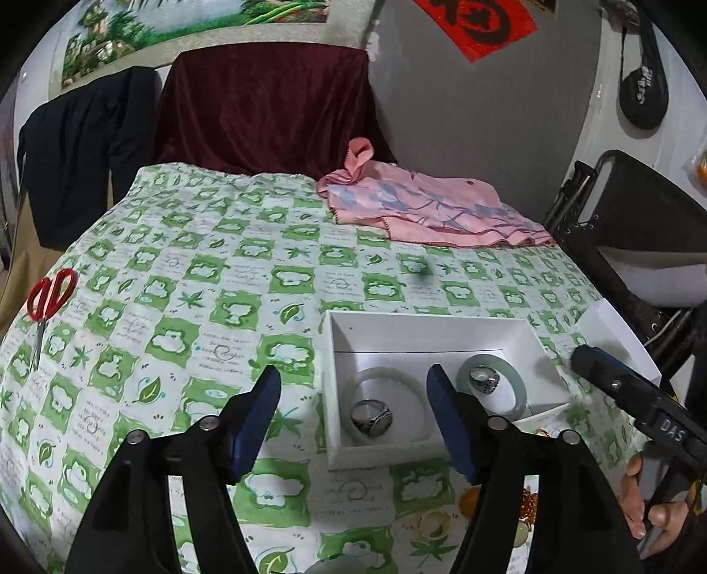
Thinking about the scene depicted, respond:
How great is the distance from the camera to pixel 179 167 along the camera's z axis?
0.416 m

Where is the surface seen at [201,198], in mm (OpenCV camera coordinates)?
(-248, -165, 368)

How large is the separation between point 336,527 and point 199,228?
13.91 inches

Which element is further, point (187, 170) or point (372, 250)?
point (187, 170)

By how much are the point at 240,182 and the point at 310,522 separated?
490mm

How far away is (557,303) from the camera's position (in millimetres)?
342

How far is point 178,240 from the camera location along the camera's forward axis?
278mm

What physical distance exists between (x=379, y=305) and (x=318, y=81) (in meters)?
0.432

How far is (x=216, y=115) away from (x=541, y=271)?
27.03 inches

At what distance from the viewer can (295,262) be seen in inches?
11.22

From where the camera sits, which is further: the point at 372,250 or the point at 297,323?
the point at 372,250

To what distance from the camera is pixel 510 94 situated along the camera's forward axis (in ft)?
1.727

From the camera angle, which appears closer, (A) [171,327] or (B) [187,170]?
(A) [171,327]

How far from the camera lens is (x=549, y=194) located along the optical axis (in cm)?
73.8

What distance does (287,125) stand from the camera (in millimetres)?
428

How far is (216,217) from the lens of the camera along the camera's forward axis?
33.0cm

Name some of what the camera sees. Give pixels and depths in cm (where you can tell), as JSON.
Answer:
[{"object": "matt white card box", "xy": [335, 455], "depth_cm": 11.9}, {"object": "dark jacket", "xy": [84, 146]}, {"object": "green-and-white printed cloth", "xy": [220, 282], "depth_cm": 24.1}, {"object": "red paper decoration", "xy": [477, 22]}, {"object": "folded pink cloth", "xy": [423, 207], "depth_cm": 44.6}]

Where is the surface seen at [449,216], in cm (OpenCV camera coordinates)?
(16.4, -14.7, 43.8)
